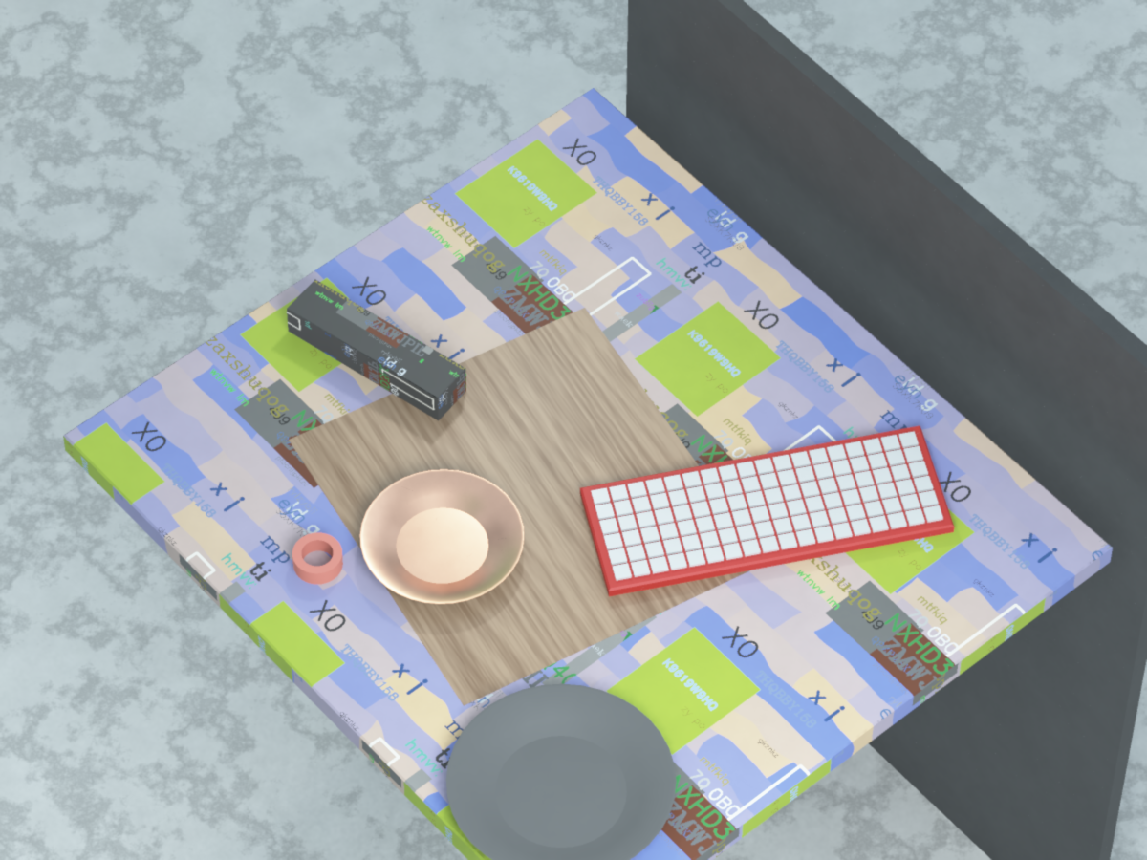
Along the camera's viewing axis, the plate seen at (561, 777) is 4.6 m out.
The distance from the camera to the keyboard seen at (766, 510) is 4.7 m.
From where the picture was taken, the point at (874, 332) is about 5.0 m away.
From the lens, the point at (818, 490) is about 4.7 m away.
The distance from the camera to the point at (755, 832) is 5.5 m.
